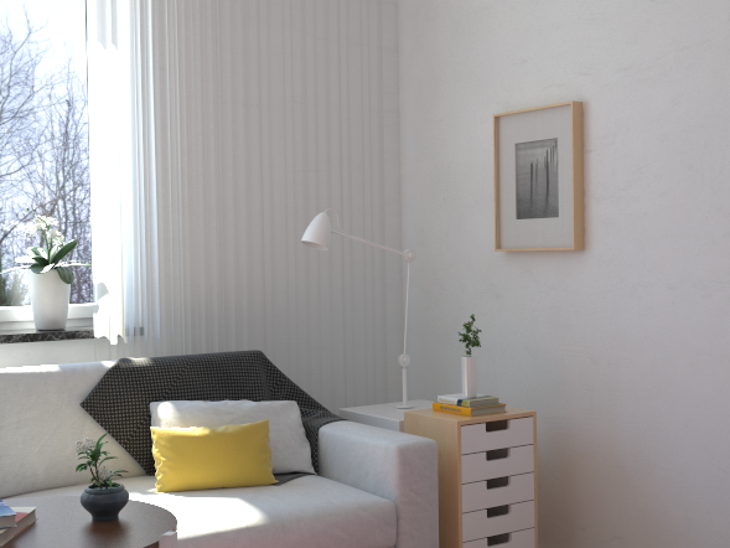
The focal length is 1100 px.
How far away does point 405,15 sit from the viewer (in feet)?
15.6

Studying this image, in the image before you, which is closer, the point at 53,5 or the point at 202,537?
the point at 202,537

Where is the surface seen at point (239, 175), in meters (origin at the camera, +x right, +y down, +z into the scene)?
(-0.49, -0.38, 4.30)

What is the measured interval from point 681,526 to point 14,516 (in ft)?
7.50

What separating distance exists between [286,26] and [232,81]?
347 mm

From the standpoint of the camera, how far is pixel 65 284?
4031 mm

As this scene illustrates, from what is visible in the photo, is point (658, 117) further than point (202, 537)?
Yes

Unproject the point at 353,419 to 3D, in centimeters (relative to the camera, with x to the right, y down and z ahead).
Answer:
(-4, 55, 415)

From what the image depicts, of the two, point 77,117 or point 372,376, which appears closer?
point 77,117

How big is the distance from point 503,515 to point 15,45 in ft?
8.11

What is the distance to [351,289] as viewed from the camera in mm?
4565

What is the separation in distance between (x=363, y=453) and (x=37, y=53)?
197cm

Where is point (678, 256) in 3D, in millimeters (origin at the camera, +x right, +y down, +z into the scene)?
(1016, -58, 3537)

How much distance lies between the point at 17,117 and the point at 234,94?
81cm

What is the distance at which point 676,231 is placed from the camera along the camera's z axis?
3.54 meters

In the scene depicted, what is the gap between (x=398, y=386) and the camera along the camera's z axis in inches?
189

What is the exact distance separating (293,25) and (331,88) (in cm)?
30

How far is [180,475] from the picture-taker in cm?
340

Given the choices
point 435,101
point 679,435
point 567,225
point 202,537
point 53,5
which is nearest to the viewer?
point 202,537

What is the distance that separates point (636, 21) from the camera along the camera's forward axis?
366 cm

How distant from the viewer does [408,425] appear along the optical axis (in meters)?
3.81

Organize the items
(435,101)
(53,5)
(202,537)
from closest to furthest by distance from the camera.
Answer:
1. (202,537)
2. (53,5)
3. (435,101)

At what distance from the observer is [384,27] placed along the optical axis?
4.75 meters
